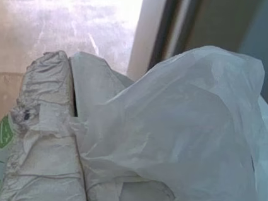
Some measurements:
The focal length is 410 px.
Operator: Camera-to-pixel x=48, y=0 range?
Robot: 121.7 centimetres
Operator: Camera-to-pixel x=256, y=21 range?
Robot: 61.1 centimetres
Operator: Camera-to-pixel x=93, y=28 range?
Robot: 115.7 centimetres
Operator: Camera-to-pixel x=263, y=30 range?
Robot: 62.6 centimetres
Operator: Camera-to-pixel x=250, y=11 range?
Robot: 58.7 centimetres
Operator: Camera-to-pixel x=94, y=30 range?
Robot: 115.3 centimetres
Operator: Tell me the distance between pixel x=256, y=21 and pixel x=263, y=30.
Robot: 2.2 centimetres
